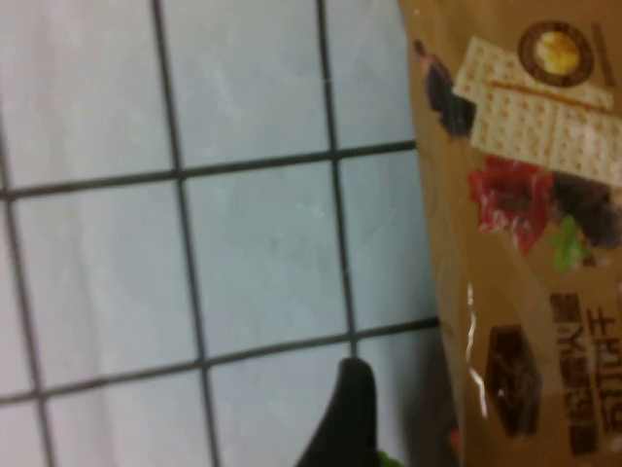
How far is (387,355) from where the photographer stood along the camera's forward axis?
0.164 metres

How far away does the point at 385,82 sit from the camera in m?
0.157

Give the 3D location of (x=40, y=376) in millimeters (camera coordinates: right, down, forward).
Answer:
(-68, 33, 151)

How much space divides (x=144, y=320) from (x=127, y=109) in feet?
0.176

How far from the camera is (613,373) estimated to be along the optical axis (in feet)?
0.414

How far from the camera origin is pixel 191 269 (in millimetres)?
154

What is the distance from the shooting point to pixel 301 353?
160mm

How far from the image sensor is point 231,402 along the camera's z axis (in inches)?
6.25

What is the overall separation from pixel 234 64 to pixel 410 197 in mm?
58

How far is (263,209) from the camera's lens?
15.5cm

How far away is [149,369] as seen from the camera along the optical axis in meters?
0.155

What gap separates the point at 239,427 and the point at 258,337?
0.025m

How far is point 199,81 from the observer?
0.150 m

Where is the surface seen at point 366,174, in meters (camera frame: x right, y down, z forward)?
(0.016, -0.019, 0.158)

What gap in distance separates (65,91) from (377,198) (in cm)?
8.3

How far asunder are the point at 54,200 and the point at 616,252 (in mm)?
133

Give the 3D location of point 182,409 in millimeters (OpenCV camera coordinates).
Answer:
(-33, 43, 157)

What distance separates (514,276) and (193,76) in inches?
3.59

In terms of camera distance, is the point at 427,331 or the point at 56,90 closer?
the point at 56,90

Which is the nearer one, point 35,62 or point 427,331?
point 35,62
